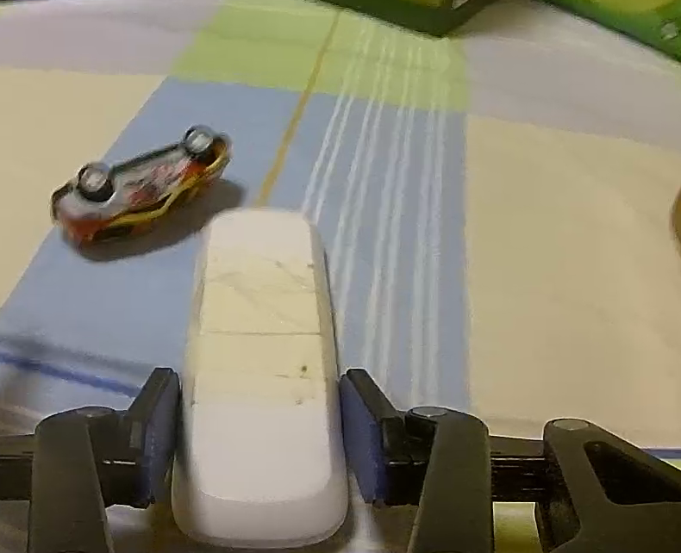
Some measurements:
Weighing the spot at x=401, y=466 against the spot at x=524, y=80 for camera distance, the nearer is the spot at x=401, y=466.
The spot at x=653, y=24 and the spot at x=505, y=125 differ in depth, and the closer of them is the spot at x=505, y=125.
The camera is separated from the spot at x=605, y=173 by 271 mm.
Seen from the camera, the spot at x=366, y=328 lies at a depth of 196 mm.
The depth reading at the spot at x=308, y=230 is 191 mm.
